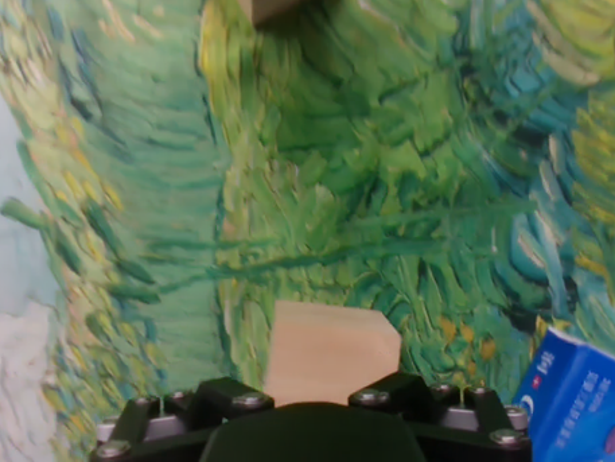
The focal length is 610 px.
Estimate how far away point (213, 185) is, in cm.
33.2
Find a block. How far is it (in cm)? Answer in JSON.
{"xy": [334, 342], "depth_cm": 28.1}
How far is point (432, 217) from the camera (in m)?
0.343
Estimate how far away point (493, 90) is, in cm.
34.6
